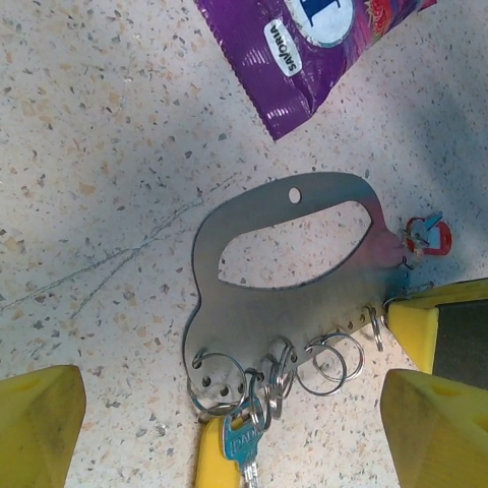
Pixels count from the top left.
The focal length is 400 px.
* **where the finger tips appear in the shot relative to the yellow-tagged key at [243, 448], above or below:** above
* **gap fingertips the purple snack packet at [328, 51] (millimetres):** 151
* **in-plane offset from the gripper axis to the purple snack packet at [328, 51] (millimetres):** right: 42 / up: 69
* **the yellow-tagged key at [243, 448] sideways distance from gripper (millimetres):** right: 5
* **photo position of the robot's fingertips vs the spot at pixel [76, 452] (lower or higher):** higher
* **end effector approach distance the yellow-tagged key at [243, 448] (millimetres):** 36
